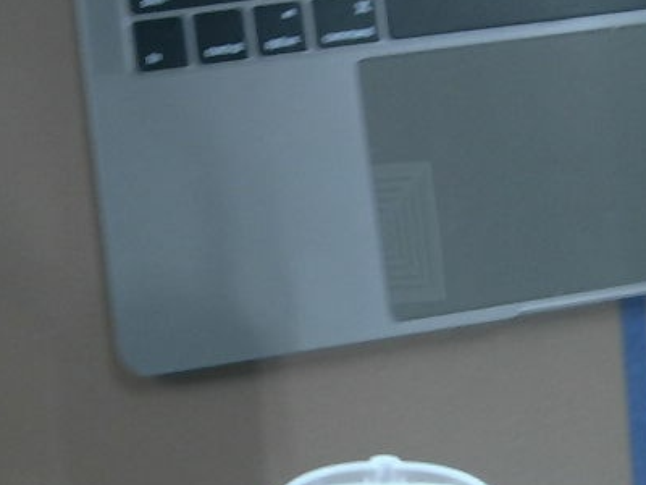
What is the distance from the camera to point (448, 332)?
0.25 metres

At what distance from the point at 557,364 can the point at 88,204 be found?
0.17 meters

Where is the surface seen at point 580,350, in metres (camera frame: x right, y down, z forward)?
(0.088, 0.037, 0.254)

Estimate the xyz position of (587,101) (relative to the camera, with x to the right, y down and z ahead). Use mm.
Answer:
(90, -48, 254)

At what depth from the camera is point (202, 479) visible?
0.24m

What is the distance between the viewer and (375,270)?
246 mm

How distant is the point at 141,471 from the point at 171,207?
0.278 feet

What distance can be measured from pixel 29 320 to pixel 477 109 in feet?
0.53

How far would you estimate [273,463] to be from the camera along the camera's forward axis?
24.3 cm

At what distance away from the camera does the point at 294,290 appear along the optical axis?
243mm

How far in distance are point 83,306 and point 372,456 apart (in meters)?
0.11

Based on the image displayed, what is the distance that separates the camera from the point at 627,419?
0.835 ft

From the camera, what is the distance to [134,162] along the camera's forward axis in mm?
242

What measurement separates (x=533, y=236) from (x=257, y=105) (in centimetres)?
10.1

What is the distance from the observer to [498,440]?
250 mm

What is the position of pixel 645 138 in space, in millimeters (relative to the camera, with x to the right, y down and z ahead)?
(110, -36, 255)

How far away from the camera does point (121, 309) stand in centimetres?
24.0

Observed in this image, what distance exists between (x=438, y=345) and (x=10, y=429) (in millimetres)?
140
